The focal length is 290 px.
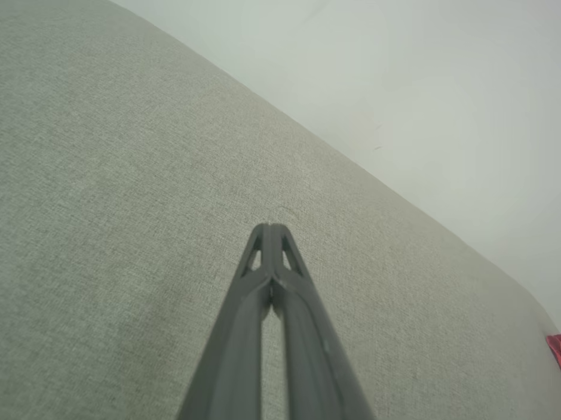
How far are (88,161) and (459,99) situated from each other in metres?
0.630

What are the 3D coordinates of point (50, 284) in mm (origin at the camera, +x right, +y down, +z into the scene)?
(-108, 36, 130)

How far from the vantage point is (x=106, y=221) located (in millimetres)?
160

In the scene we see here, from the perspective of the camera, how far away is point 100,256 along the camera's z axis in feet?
0.489

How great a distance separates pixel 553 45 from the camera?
498 millimetres

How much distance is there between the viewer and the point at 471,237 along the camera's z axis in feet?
2.511

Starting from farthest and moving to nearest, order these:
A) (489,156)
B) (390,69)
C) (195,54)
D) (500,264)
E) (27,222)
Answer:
(500,264), (489,156), (390,69), (195,54), (27,222)

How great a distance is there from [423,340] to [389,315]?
0.133ft

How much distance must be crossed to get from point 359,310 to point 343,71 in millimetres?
468

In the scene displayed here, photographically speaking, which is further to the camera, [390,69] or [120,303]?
[390,69]

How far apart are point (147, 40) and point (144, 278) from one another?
11.90 inches

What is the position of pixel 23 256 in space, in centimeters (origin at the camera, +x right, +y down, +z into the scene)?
(-12.2, 2.2, 12.9)

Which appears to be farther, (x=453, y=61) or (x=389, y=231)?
(x=453, y=61)

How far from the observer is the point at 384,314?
24.3 cm

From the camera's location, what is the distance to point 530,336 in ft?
1.332

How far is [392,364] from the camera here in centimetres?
21.8

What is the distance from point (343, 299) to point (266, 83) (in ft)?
1.559

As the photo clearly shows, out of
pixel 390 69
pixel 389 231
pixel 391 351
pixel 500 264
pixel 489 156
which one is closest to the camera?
pixel 391 351

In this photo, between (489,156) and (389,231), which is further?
(489,156)

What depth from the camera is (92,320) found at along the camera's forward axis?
0.435ft

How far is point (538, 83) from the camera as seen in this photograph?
1.765 ft

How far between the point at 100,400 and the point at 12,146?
5.76 inches

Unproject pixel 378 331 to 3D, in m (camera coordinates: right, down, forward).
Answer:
(0.074, 0.092, 0.228)
